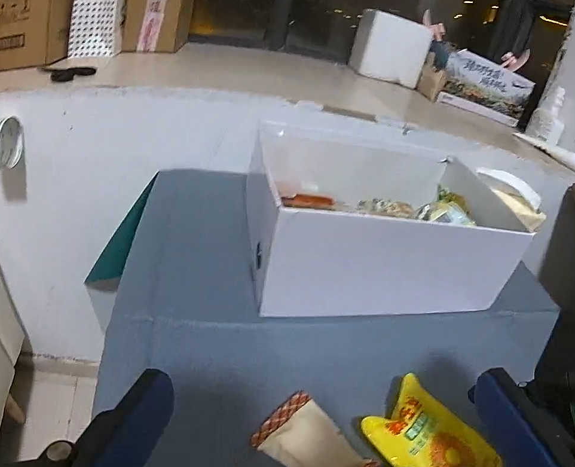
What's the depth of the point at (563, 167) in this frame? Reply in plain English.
The estimated depth of the point at (563, 167) from the camera is 0.679 m.
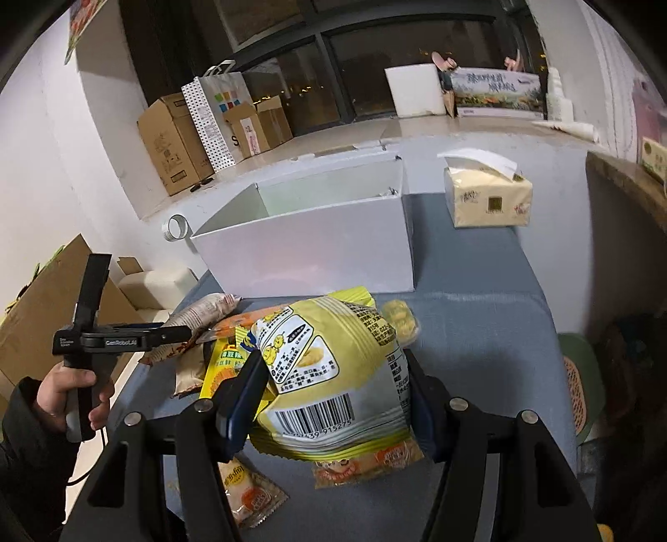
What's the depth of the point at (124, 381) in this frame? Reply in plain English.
The estimated depth of the point at (124, 381) from the camera is 0.648 m.
